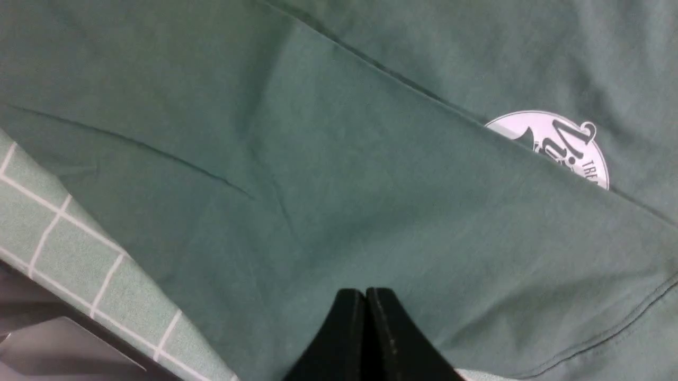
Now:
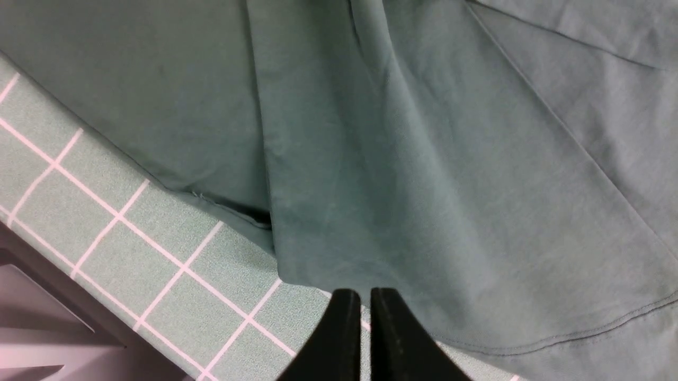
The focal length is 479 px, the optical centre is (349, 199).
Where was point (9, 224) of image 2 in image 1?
[30, 275]
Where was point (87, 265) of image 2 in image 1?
[102, 304]
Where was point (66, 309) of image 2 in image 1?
[118, 352]
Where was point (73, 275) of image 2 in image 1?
[92, 315]
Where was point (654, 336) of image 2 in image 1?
out of view
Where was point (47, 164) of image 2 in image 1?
[54, 213]
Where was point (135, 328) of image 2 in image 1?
[155, 358]
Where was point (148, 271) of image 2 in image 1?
[158, 301]
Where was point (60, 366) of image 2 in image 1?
out of view
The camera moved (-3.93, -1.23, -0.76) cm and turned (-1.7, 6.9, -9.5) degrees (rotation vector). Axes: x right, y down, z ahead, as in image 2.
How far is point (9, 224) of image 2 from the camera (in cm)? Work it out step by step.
In image 1: (30, 275)
Lens distortion: small
Without the rotation = (30, 275) rotated by (1.7, -6.9, 9.5) degrees = (-68, 203)
Disparity in x = -68 - 9 = -77 px
Pixels from centre = -68 - 349 = -417 px
Depth = (focal length · move right - pixels from centre · move ahead) / disparity = (479 · (-3.93) - (-417) · (-0.76)) / (-77) = (-1882.47 - 316.92) / (-77) = -2199.39 / (-77) = 28.6 cm
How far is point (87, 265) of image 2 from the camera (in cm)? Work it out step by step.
In image 1: (102, 304)
Lens distortion: small
Without the rotation = (102, 304) rotated by (1.7, -6.9, 9.5) degrees = (11, 247)
Disparity in x = 11 - 87 = -76 px
Pixels from centre = 11 - 349 = -338 px
Depth = (focal length · move right - pixels from centre · move ahead) / disparity = (479 · (-3.93) - (-338) · (-0.76)) / (-76) = (-1882.47 - 256.88) / (-76) = -2139.35 / (-76) = 28.1 cm
